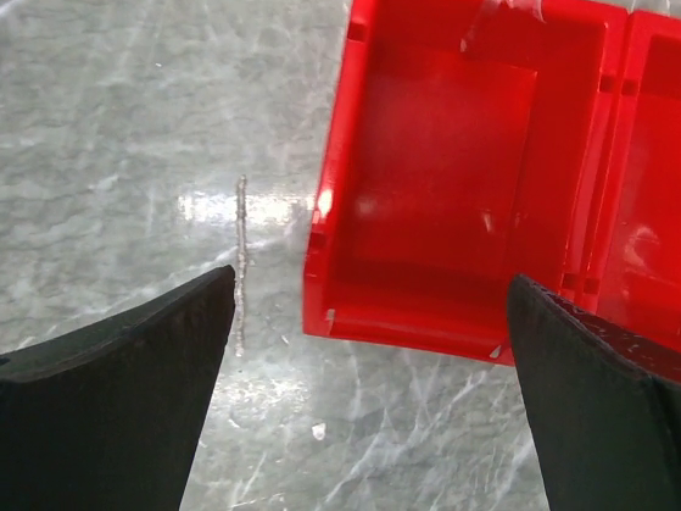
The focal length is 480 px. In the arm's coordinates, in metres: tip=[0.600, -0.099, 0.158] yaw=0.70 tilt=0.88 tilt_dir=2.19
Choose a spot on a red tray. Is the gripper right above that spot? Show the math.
Red tray: at (569, 150)
Where the gripper would land: (358, 249)
Error right in the picture ≈ 0.097 m
Error up in the picture ≈ 0.052 m
Picture right, in the arm's axes = (cos(yaw), sin(yaw)) = (cos(0.70), sin(0.70)) = (0.765, 0.644)
Picture up, in the arm's axes = (-sin(yaw), cos(yaw)) = (-0.644, 0.765)
Move = error right × picture right + error up × picture up = 0.097 × (0.765, 0.644) + 0.052 × (-0.644, 0.765) = (0.041, 0.102) m
Target = tip + move = (0.600, -0.099) + (0.041, 0.102) = (0.641, 0.003) m
Length of the move = √(0.041² + 0.102²) = 0.110 m
Lined up (within 0.02 m)? 0.110 ≥ 0.02, so no
